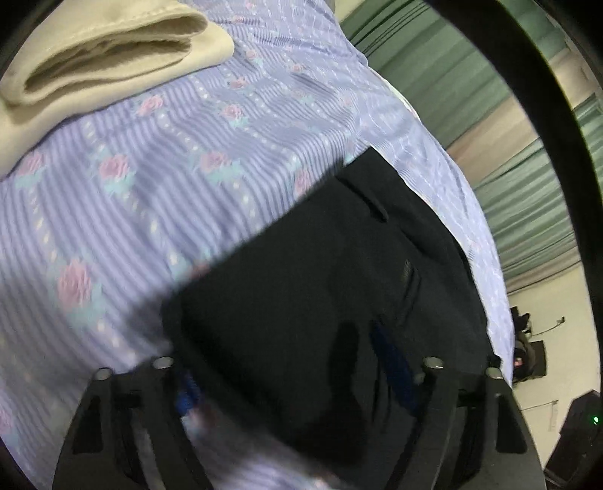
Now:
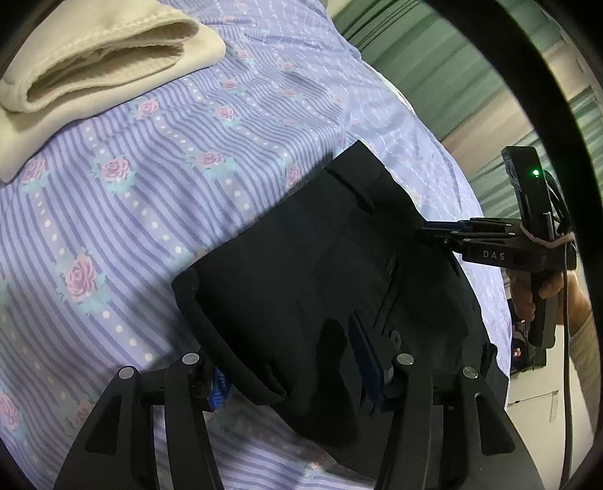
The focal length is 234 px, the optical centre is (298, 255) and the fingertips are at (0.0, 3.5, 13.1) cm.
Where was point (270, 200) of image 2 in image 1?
[278, 207]
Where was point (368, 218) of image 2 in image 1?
[381, 227]
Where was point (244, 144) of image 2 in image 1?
[252, 145]
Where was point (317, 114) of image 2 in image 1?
[327, 117]
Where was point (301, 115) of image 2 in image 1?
[311, 118]
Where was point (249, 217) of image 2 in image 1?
[255, 226]
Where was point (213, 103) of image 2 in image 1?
[219, 102]
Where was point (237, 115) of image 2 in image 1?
[245, 115]
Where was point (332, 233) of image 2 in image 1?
[344, 242]
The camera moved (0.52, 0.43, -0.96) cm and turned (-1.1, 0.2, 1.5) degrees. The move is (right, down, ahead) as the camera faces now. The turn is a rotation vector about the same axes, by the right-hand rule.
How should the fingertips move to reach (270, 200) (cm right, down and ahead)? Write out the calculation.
Same point in image 1: (278, 207)
Lens distortion: small
Corrected for the turn = (278, 207) rotated by (1.1, -0.2, -1.5) degrees = (276, 203)
Parallax in x = 276 − 270 = 6 px, too small to triangulate
Estimated depth ≈ 16.6 cm
Right of the camera = (x − centre x) × depth / focal length = (270 − 298) × 16.6 / 234 = -2.0 cm
Down from the camera = (y − centre y) × depth / focal length = (200 − 255) × 16.6 / 234 = -3.9 cm
From the fingertips = (right, down, depth) − fingertips = (-2.0, -3.9, 16.6) − (0.0, 3.5, 13.1) = (-2.0, -7.4, 3.5) cm
Would closing now pinch that exact spot? no
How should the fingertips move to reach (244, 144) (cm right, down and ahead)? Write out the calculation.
Same point in image 1: (252, 145)
Lens distortion: too large to triangulate
Estimated depth ≈ 16.5 cm
Right of the camera ≈ -4.2 cm
Down from the camera ≈ -8.7 cm
From the fingertips = (right, down, depth) − fingertips = (-4.2, -8.7, 16.5) − (0.0, 3.5, 13.1) = (-4.2, -12.2, 3.4) cm
Would closing now pinch that exact spot? no
